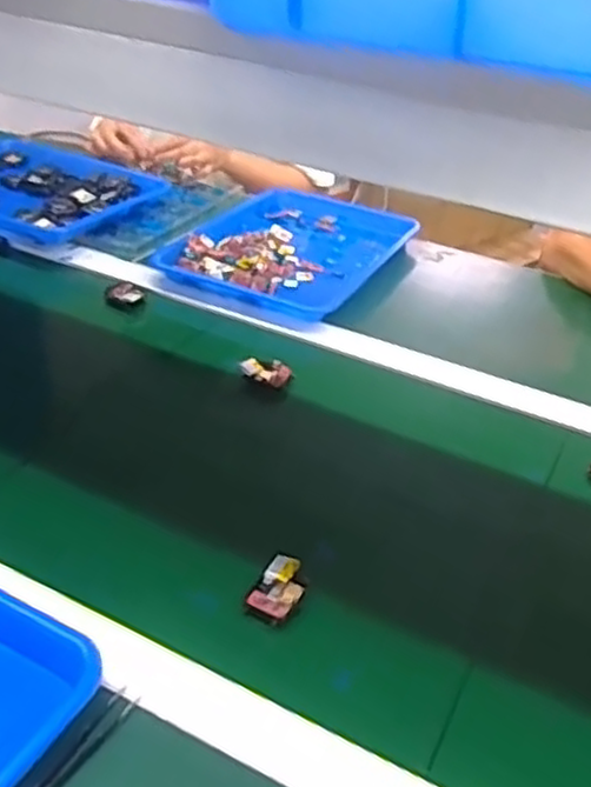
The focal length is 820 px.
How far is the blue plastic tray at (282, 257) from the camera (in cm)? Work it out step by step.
Edge pixels: (150, 265), (414, 226)
Actual size ~ 36.4 cm
Size in the image = sqrt((414 - 150)**2 + (265 - 226)**2) = 267 px
Distance from the camera = focal length * actual size / size in the image = 820 * 36.4 / 267 = 111.8 cm
